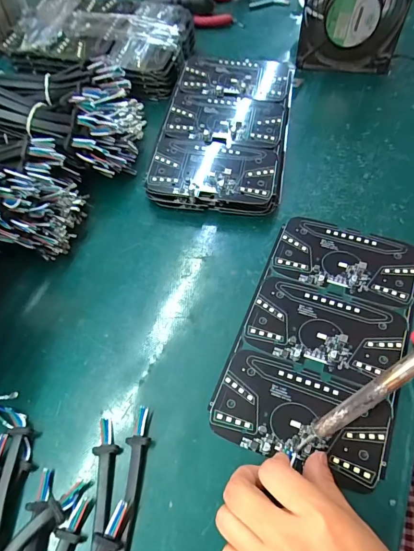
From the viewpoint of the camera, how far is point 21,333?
338 millimetres

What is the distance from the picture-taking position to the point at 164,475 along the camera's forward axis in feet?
0.86

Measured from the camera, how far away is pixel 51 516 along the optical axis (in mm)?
241

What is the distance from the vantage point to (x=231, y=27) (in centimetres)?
59.1

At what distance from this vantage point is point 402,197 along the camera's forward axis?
397mm

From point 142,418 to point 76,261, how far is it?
17.9 cm

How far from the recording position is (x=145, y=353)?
0.32 meters

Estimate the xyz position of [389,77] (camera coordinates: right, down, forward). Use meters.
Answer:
(0.240, -0.258, 0.510)

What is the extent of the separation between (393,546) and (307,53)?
55.1 cm

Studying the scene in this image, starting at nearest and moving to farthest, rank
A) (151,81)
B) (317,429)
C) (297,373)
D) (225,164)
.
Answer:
1. (317,429)
2. (297,373)
3. (225,164)
4. (151,81)

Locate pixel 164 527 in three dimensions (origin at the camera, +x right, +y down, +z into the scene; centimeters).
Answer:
(-3.0, 17.9, 24.3)

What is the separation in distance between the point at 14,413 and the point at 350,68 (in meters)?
0.57

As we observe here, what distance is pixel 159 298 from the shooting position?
34.8cm

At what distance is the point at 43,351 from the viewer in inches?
12.84

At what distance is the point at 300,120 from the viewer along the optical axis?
475 mm

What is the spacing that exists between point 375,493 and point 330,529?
0.09 meters

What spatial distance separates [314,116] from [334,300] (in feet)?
0.88

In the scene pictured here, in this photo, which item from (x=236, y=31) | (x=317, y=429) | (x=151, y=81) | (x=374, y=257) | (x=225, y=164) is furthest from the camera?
(x=236, y=31)

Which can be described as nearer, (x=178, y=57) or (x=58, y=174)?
(x=58, y=174)

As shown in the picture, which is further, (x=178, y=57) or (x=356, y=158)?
(x=178, y=57)

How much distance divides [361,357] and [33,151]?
0.36 meters

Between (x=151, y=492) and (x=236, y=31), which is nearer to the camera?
(x=151, y=492)

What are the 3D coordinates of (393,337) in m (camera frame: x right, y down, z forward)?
(0.159, 0.054, 0.308)
